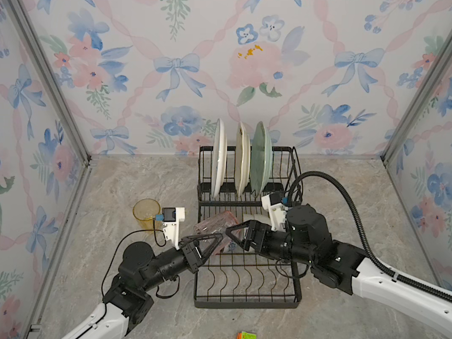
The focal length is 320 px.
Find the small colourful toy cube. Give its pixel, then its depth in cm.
(243, 338), 79.3 cm
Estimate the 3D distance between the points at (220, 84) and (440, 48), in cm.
66.5
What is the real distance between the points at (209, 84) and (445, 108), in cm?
73.0
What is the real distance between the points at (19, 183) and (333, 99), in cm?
100.1
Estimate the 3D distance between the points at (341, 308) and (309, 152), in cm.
61.2
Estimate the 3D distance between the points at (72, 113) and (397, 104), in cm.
112.7
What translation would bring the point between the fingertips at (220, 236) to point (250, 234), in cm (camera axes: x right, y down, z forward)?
6.2, -1.2, -6.2
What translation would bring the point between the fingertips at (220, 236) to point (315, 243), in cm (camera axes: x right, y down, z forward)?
17.5, -0.7, -13.9
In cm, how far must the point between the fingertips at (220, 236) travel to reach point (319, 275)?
23.5
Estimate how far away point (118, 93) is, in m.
1.050
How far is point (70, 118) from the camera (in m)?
1.106
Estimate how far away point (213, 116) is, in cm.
112.5
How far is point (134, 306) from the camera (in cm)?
59.6
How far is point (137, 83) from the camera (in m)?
1.032
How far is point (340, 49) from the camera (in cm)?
94.5
